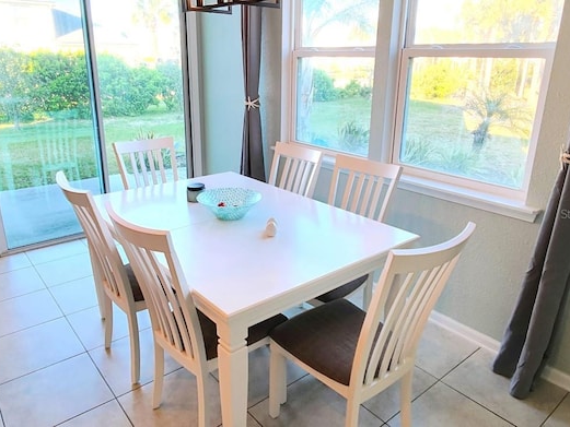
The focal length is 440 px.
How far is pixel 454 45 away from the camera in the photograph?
2.31 meters

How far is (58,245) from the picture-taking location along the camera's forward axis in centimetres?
351

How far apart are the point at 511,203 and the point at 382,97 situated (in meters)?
0.91

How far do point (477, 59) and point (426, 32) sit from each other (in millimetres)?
340

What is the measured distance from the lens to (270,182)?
2.78 m

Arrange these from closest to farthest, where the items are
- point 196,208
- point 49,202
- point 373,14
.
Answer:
point 196,208 < point 373,14 < point 49,202

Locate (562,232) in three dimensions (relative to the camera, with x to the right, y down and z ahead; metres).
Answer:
(1.10, 0.07, 1.82)

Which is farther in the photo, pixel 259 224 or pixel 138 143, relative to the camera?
pixel 138 143

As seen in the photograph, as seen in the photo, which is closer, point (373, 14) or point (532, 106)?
point (532, 106)

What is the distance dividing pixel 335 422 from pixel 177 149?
3.04 meters

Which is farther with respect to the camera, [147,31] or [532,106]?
[147,31]

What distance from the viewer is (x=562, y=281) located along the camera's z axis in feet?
6.17

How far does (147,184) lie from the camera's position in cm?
270

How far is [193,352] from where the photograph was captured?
62.1 inches

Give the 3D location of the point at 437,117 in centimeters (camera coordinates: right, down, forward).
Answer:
(83, -53, 246)

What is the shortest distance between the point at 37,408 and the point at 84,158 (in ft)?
7.35

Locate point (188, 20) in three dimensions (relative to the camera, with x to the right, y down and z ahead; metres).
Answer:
(-0.84, -1.69, 3.84)

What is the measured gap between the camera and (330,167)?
9.72 ft

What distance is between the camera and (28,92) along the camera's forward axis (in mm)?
3169

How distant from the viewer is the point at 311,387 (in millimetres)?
2036

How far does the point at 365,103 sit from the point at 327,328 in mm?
1612

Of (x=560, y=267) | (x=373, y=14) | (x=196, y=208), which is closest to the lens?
(x=560, y=267)

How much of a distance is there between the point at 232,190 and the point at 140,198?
1.61ft
